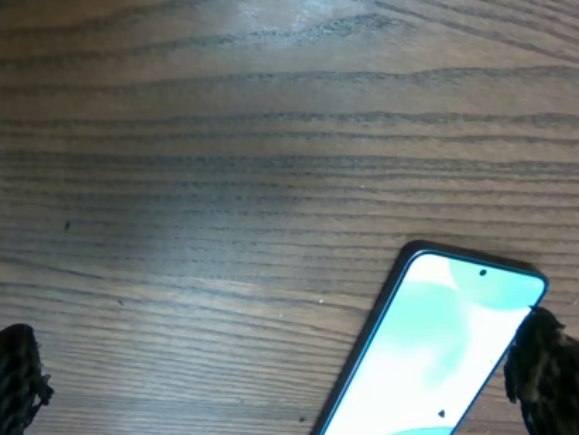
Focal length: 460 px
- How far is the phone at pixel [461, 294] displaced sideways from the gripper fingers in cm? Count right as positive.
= 9.2
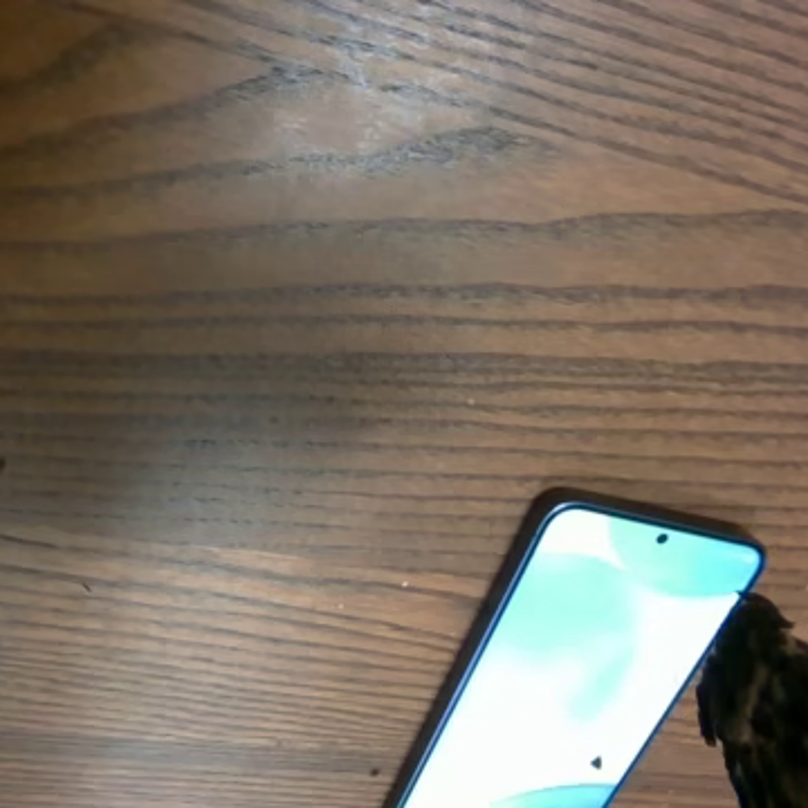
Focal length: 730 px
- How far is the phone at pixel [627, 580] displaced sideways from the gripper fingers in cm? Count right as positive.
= 9.2
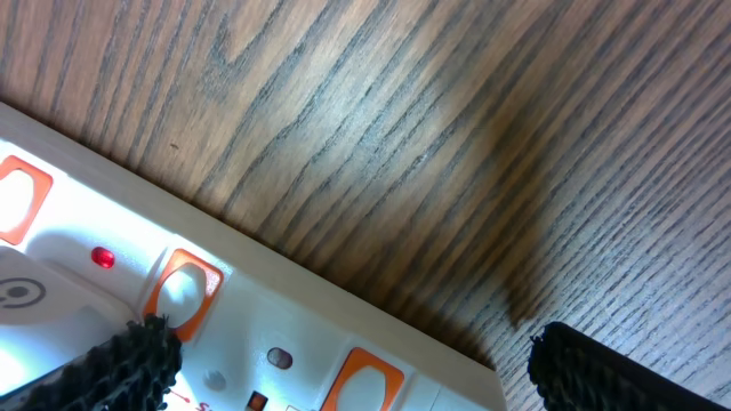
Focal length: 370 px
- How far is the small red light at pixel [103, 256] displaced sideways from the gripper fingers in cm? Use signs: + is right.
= -6.9
